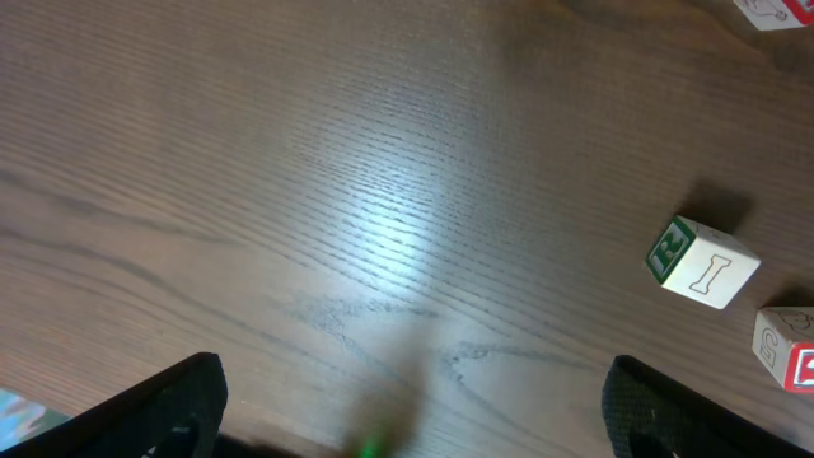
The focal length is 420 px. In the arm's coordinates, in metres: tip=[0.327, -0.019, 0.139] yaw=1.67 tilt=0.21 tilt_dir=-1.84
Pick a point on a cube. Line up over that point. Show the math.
Cube: pixel (784, 325)
Where the gripper would land: (460, 192)
Error right in the image ≈ 0.168 m
Error up in the image ≈ -0.053 m
Image right, in the arm's axes = (cos(yaw), sin(yaw)) = (cos(1.67), sin(1.67)) = (-0.099, 0.995)
Image up, in the arm's axes = (-sin(yaw), cos(yaw)) = (-0.995, -0.099)
Move = error right × image right + error up × image up = 0.168 × (-0.099, 0.995) + (-0.053) × (-0.995, -0.099) = (0.036, 0.172) m
New position = tip + move = (0.327, -0.019) + (0.036, 0.172) = (0.363, 0.153) m
Distance to move = √(0.036² + 0.172²) = 0.176 m
Lined up before moving (within 0.02 m)? 0.176 ≥ 0.02, so no
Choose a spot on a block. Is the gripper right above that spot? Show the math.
Block: pixel (702, 265)
Where the gripper would land: (460, 192)
Error right in the image ≈ 0.115 m
Error up in the image ≈ -0.017 m
Image right, in the arm's axes = (cos(yaw), sin(yaw)) = (cos(1.67), sin(1.67)) = (-0.099, 0.995)
Image up, in the arm's axes = (-sin(yaw), cos(yaw)) = (-0.995, -0.099)
Move = error right × image right + error up × image up = 0.115 × (-0.099, 0.995) + (-0.017) × (-0.995, -0.099) = (0.006, 0.116) m
New position = tip + move = (0.327, -0.019) + (0.006, 0.116) = (0.333, 0.097) m
Distance to move = √(0.006² + 0.116²) = 0.116 m
Lined up (within 0.02 m)? 0.116 ≥ 0.02, so no
